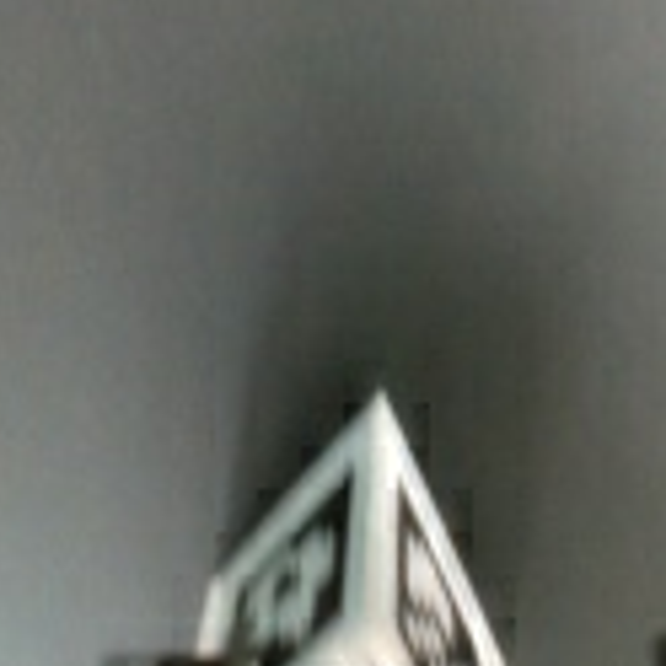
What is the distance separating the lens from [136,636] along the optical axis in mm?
127

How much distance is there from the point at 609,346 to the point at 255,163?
0.049 m

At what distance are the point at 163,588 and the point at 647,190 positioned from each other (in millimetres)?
74

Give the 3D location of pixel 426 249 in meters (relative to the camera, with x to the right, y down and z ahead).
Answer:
(0.012, -0.006, 0.110)

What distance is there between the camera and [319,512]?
11.0cm

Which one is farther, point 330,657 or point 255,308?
point 255,308

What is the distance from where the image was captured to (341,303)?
11.3cm

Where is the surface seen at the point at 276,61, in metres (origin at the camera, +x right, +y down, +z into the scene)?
(-0.007, -0.019, 0.106)

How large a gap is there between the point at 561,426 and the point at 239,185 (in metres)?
0.047

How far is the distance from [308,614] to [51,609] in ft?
0.153

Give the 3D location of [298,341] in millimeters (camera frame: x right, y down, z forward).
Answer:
(-5, 1, 114)

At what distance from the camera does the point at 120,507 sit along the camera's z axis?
0.400ft

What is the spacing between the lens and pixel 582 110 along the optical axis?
0.341ft

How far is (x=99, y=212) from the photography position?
11.2cm

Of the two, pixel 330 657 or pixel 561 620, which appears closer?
pixel 330 657

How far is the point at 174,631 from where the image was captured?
0.126m

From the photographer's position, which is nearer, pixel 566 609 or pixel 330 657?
pixel 330 657

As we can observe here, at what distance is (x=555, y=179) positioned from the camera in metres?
0.106

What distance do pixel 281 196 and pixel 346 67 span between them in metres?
0.013

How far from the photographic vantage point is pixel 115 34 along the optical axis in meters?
0.107
